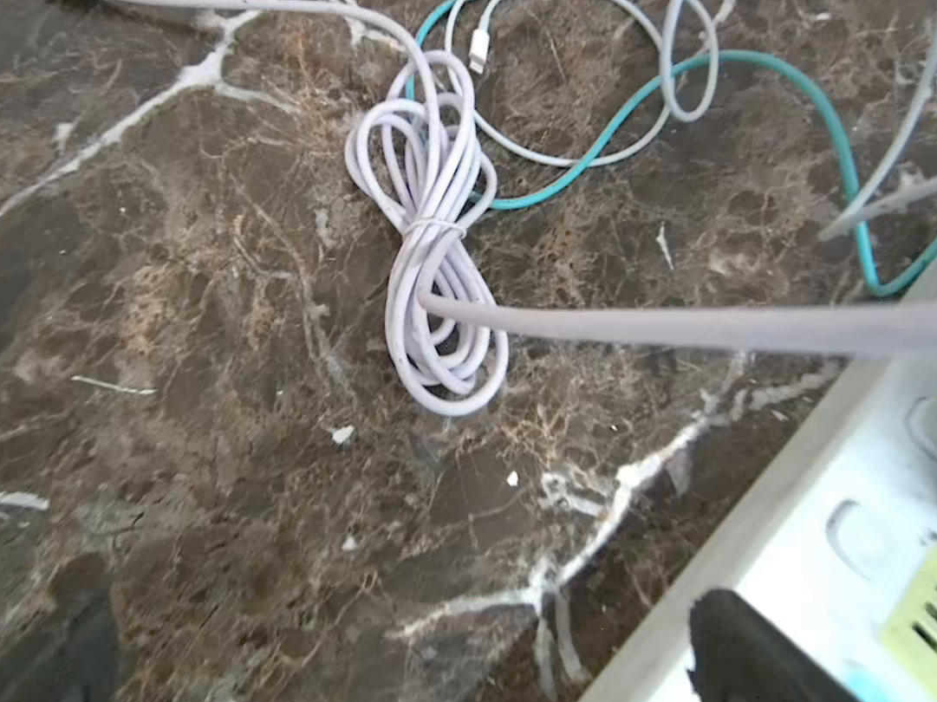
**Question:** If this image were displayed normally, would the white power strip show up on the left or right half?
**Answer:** Right

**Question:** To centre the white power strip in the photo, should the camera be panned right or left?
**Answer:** Right

